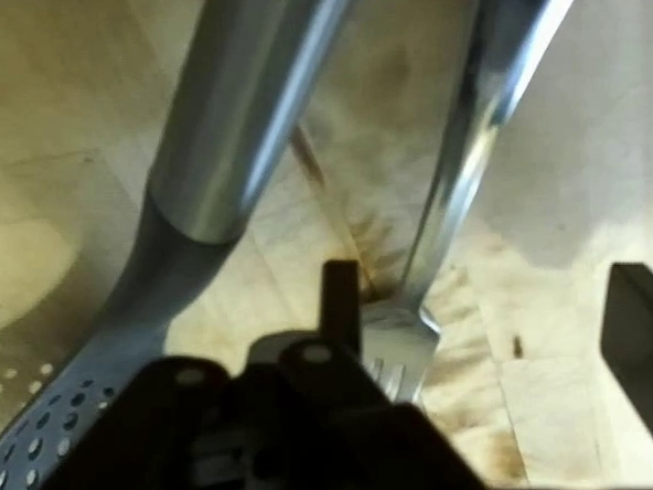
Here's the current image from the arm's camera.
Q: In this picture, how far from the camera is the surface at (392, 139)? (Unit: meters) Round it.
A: 0.17m
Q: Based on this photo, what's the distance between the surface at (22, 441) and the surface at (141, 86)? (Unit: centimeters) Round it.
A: 11cm
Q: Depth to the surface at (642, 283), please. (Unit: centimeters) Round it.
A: 15cm
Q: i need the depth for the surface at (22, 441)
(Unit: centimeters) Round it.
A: 22cm
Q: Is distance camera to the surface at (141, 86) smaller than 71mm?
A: no
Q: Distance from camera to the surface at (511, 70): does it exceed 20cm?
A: no
